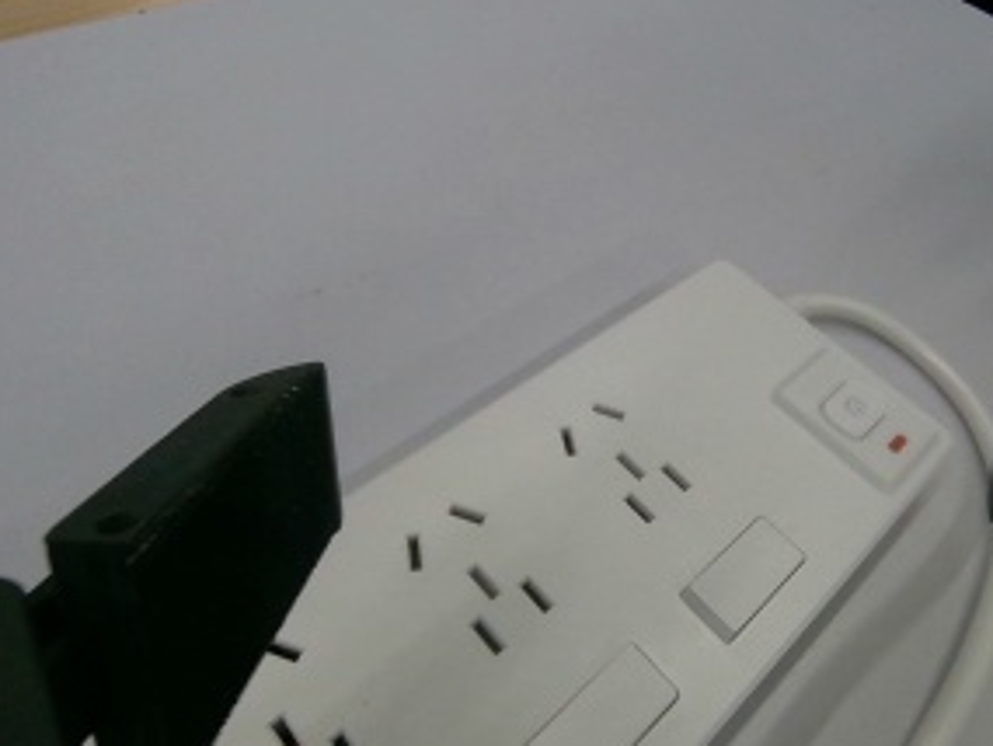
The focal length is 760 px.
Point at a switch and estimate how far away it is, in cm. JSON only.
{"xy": [736, 583], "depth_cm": 16.2}
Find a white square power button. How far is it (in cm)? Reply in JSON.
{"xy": [855, 409], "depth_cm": 19.7}
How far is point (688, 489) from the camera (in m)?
0.18
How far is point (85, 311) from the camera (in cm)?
21.1
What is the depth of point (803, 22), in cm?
39.7
